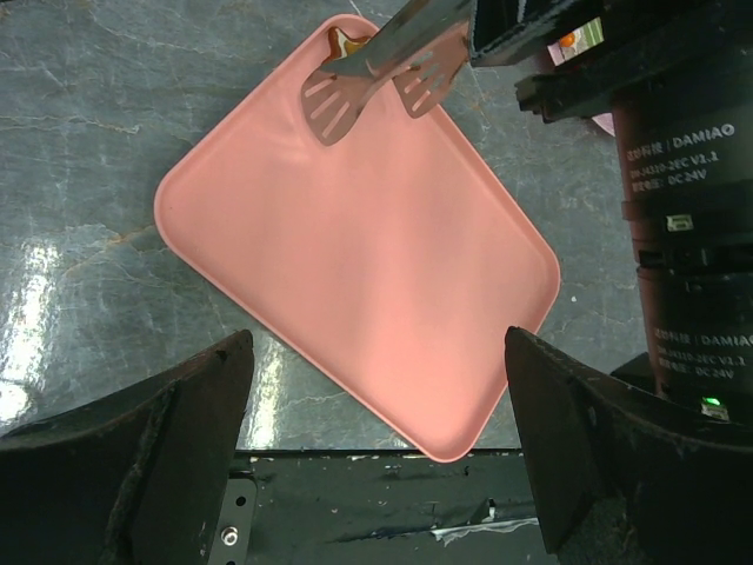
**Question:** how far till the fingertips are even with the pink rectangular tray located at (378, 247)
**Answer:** 6.6 in

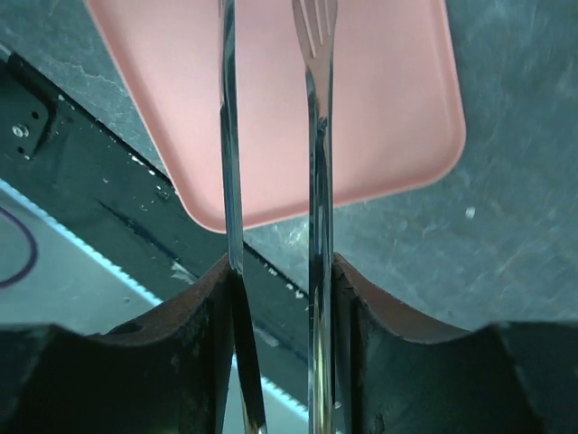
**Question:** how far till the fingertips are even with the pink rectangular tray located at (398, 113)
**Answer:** 5.0 in

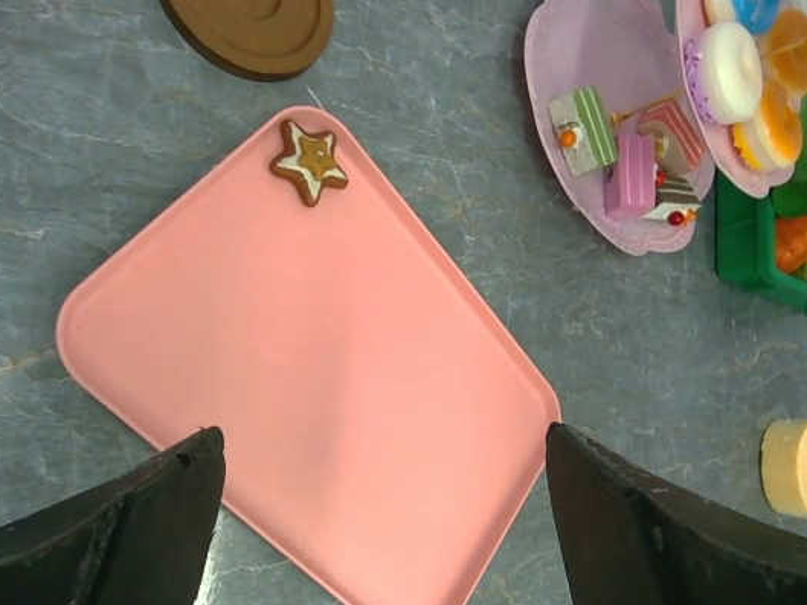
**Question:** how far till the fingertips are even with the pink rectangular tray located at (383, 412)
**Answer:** 5.9 in

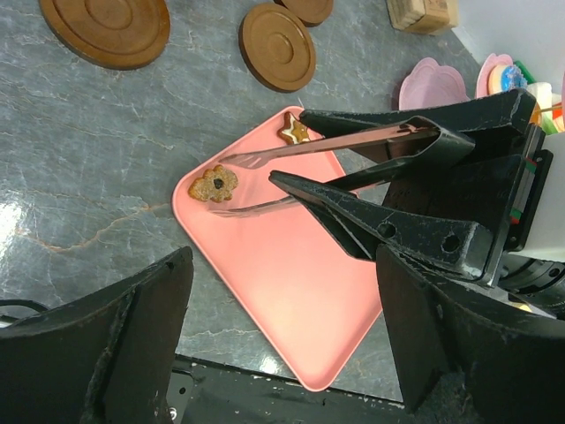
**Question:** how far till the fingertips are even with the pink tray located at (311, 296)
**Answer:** 4.8 in

